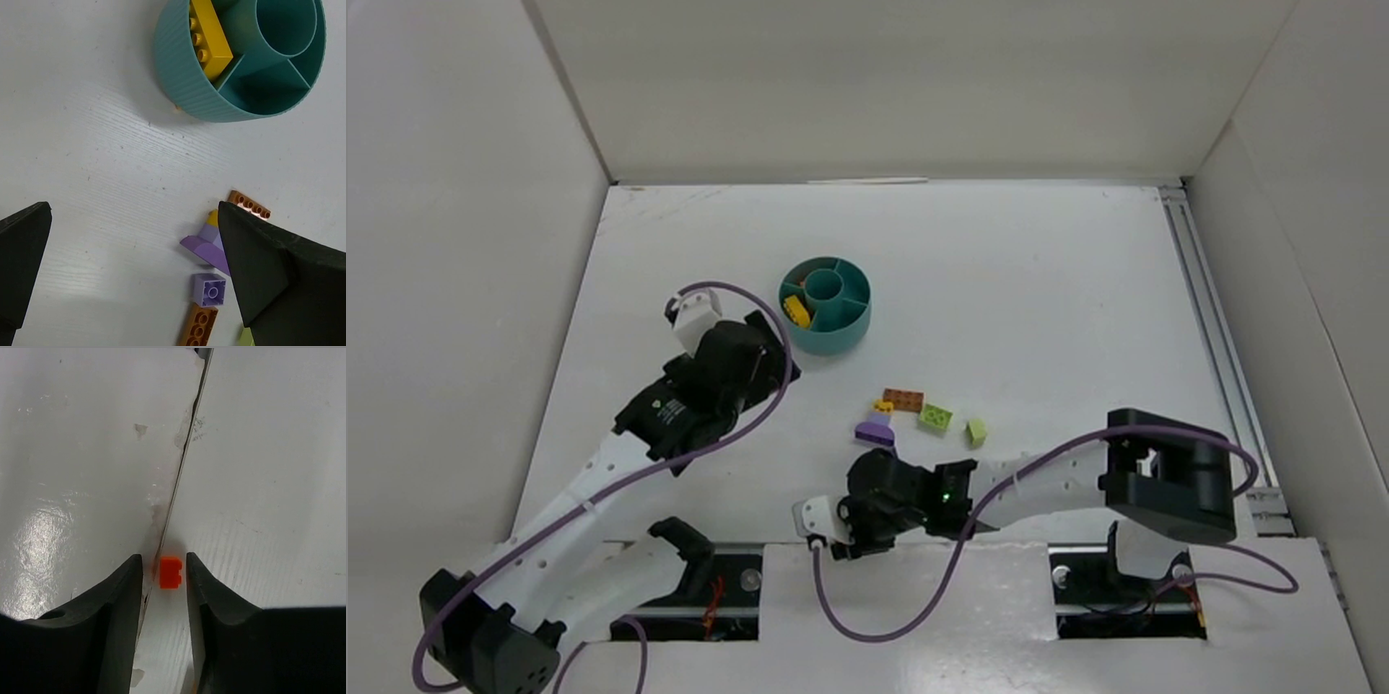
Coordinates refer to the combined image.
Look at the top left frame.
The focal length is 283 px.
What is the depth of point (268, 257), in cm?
9.1
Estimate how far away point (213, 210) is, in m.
0.343
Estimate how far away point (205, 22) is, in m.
0.222
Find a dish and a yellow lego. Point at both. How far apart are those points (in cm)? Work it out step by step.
Dish: pixel (199, 94), depth ≈ 24.2 cm
Yellow lego: pixel (209, 35), depth ≈ 21.9 cm
Offset across the image ≈ 3.9 cm
Depth offset = 24.2 - 21.9 = 2.3 cm
Straight-line distance = √(offset across the image² + depth offset²) = √(3.9² + 2.3²) = 4.5 cm
